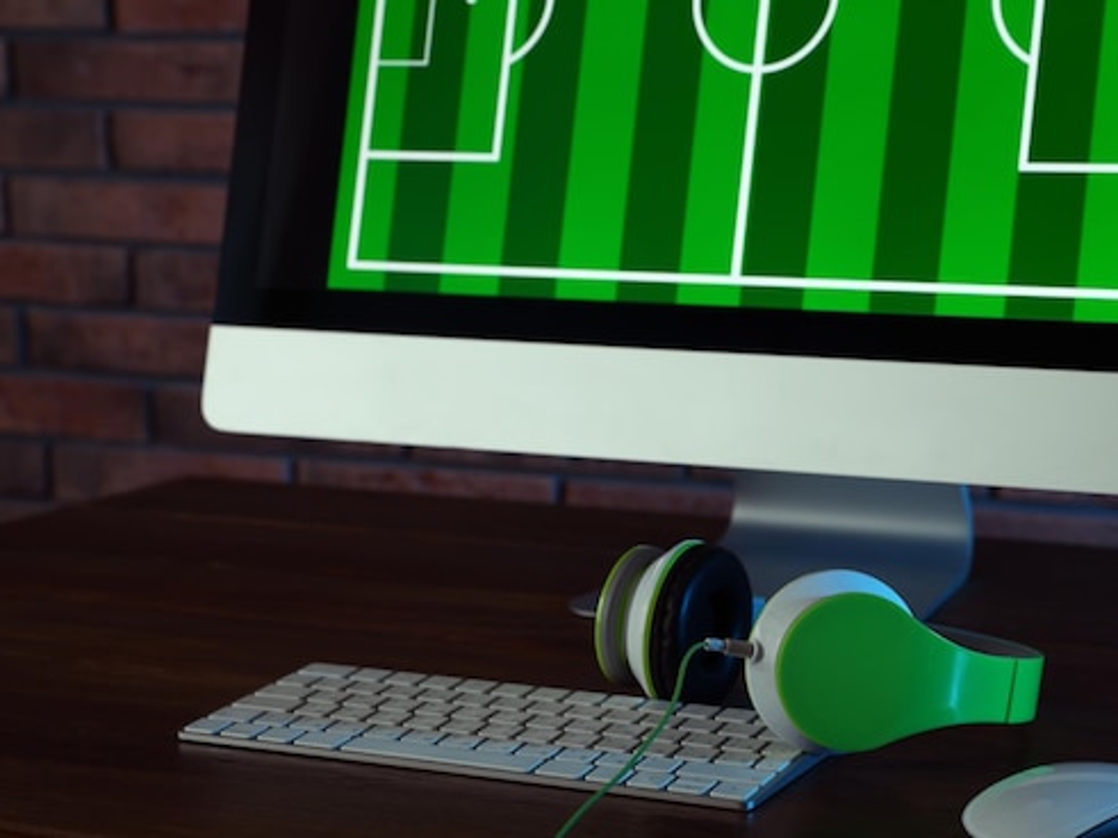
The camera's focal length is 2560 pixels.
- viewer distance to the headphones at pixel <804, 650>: 101.7 cm
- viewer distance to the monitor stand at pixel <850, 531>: 137.2 cm
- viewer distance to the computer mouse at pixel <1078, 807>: 95.5 cm
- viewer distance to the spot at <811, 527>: 137.9 cm
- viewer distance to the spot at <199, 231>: 205.0 cm
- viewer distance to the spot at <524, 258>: 130.9 cm
